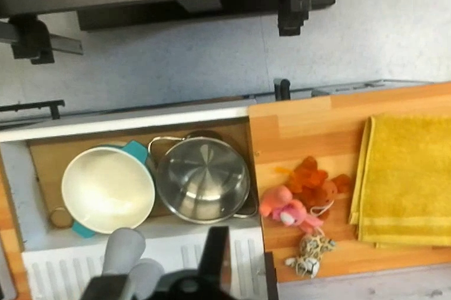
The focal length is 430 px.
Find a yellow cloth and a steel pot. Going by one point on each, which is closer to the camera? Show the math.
Yellow cloth: at (426, 165), depth ≈ 55.4 cm
Steel pot: at (201, 171), depth ≈ 62.2 cm
Depths: 55.4 < 62.2
Closer: yellow cloth
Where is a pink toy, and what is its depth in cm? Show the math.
Location: (282, 206)
Opposite edges: (265, 192), (308, 233)
Apparent size = √((308 − 265)² + (233 − 192)²) = 59 px
True size ≈ 7.7 cm
Depth = focal length × true size / apparent size = 430 × 7.7 / 59 = 56.1 cm
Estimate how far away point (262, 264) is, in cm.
60.4
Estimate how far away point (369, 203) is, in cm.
55.3
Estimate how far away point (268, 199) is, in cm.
55.5
